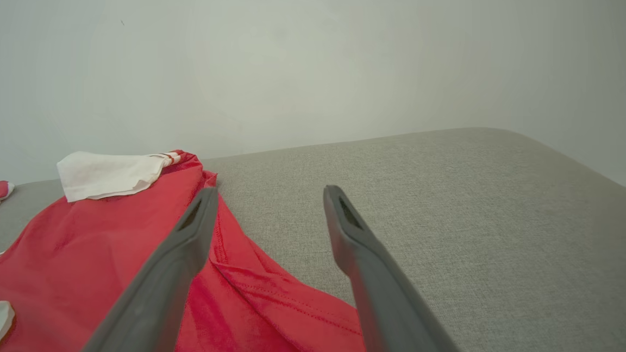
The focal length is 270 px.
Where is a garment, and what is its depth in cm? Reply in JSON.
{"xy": [99, 176], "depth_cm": 33.1}
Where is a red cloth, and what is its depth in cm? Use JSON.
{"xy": [258, 318], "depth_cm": 18.2}
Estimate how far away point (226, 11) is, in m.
0.50
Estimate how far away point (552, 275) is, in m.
0.18
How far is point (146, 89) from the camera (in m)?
0.57
